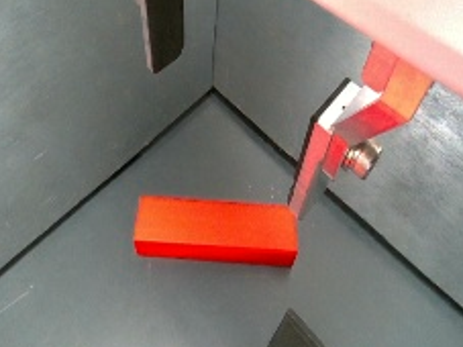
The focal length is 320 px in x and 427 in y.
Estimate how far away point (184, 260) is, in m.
0.31
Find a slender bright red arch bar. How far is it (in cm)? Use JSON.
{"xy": [166, 227], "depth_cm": 29.8}
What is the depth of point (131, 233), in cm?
32.1
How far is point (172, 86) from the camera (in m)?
0.38
